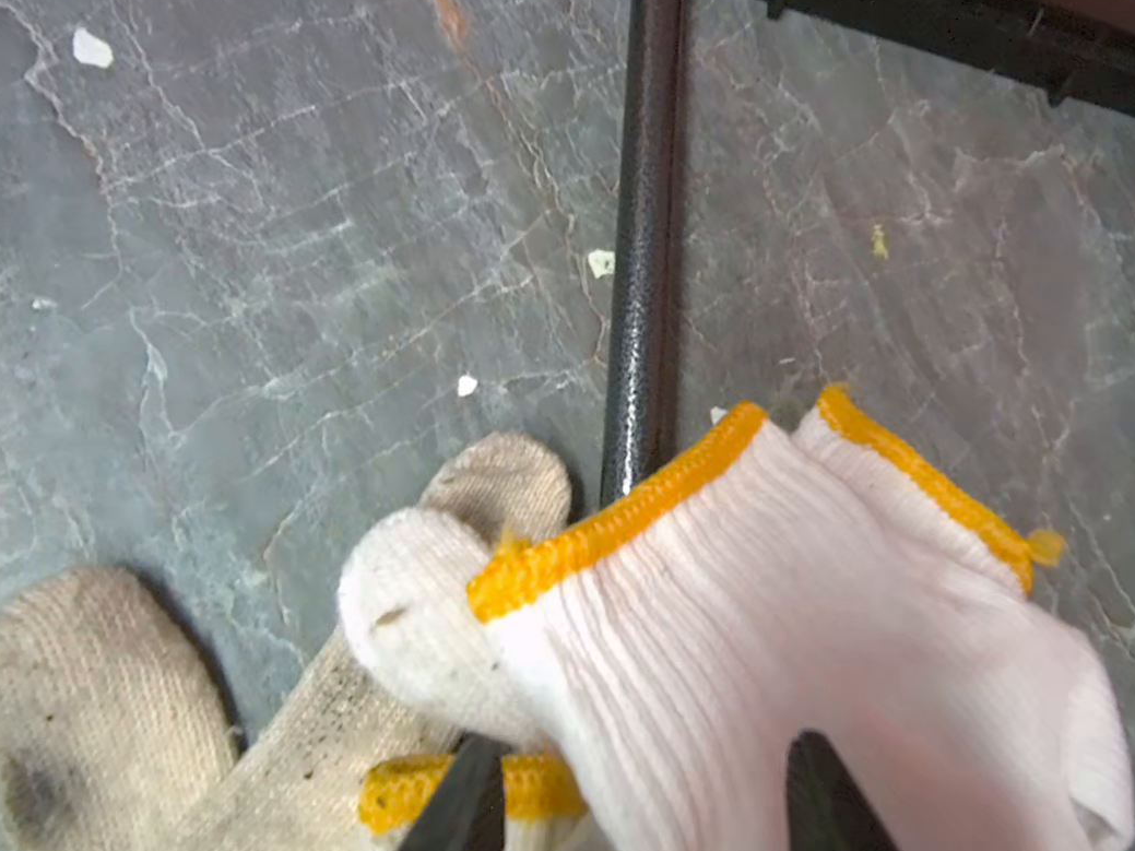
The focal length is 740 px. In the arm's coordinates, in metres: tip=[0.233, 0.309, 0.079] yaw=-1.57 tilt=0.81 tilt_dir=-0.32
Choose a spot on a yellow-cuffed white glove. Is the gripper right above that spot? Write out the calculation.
Yellow-cuffed white glove: pixel (801, 629)
Where the gripper would land: (621, 763)
Error right in the image ≈ 0.036 m
Error up in the image ≈ 0.017 m
Image right, in the arm's axes = (cos(yaw), sin(yaw)) = (cos(-1.57), sin(-1.57)) = (0.001, -1.000)
Image up, in the arm's axes = (-sin(yaw), cos(yaw)) = (1.000, 0.001)
Move = error right × image right + error up × image up = 0.036 × (0.001, -1.000) + 0.017 × (1.000, 0.001) = (0.017, -0.036) m
Goal = tip + move = (0.233, 0.309) + (0.017, -0.036) = (0.250, 0.273) m
Distance to move = √(0.017² + (-0.036)²) = 0.040 m
Lined up (within 0.02 m)? 0.040 ≥ 0.02, so no
